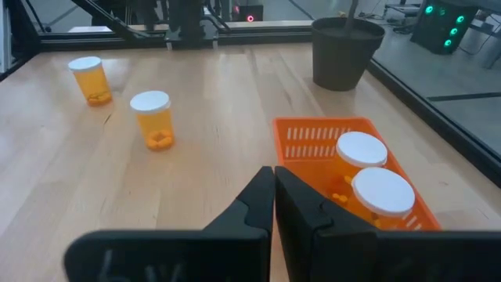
So how far is the white cap at column 383, row 191 from the basket at column 307, row 135? Roughly is fine.
12 cm
What does the white-capped orange bottle at column 150, row 103 measure lengthwise? Roughly is fine.
7 cm
Ignore everything else; how wide is the white-capped orange bottle at column 150, row 103? Roughly is fine.
4 cm
What's the depth to the basket? Roughly is fine.
30 cm
what is distance of the white cap at column 383, row 191 to the camera
Roughly is fine.
20 cm
